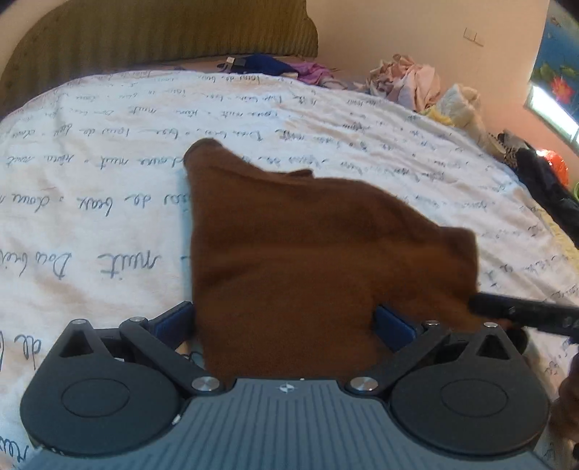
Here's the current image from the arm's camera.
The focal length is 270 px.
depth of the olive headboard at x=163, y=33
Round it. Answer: 71 cm
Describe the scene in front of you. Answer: I'm facing a bed covered with a white sheet that has a small dark pattern. A piece of brown fabric lies crumpled in the middle, close to my black gripper fingers, and more cloth items are piled towards the far side and the right. Behind the bed is an olive-brown headboard against a pale wall, with a bright patch and a colourful picture or cloth at the upper right.
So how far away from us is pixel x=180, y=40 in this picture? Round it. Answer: 81 cm
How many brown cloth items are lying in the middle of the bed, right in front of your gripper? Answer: One.
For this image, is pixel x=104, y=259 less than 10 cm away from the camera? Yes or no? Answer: no
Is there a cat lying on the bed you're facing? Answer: No.
